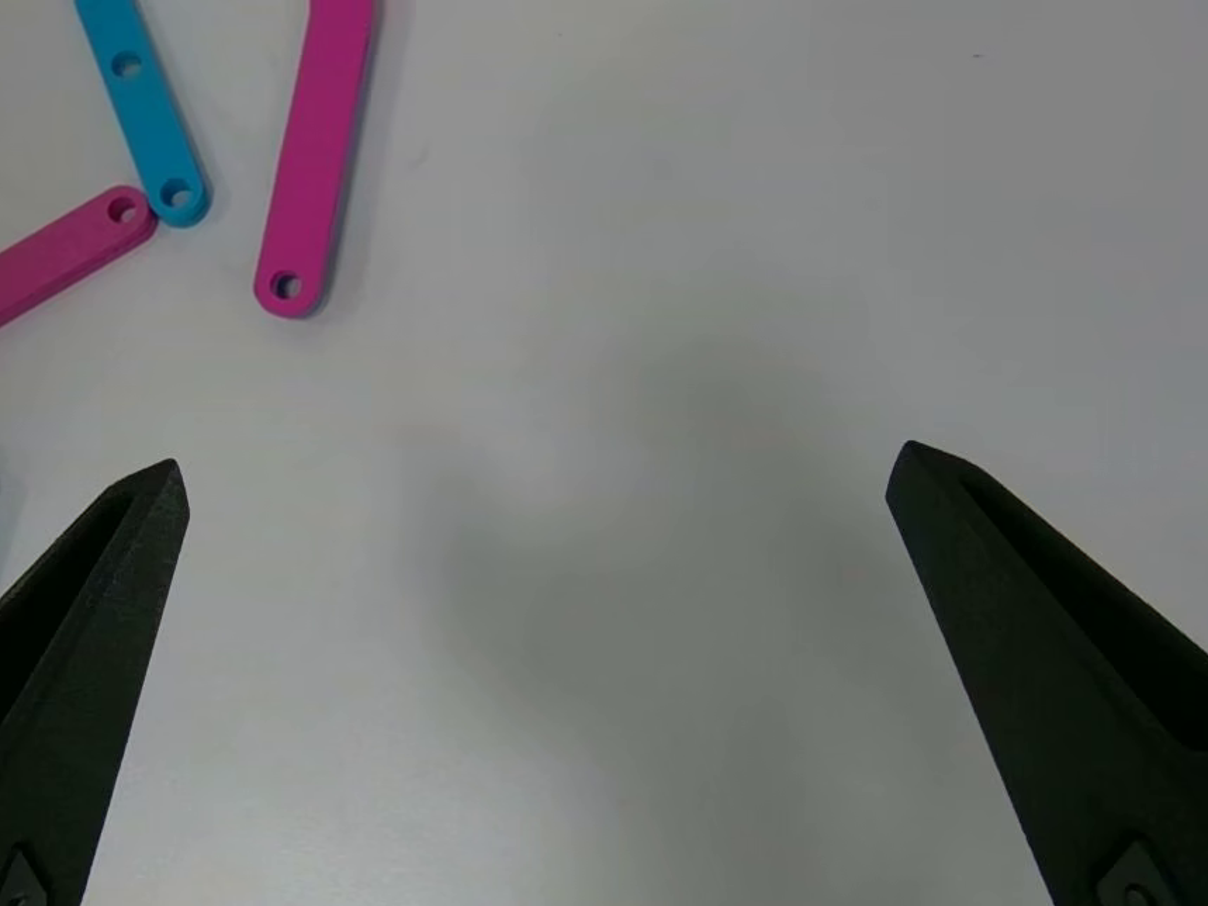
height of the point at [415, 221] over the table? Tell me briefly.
Relative to the table, the height of the point at [415, 221] is 0.0 centimeters.
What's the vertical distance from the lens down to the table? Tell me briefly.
The lens's height over the table is 26.4 centimeters.
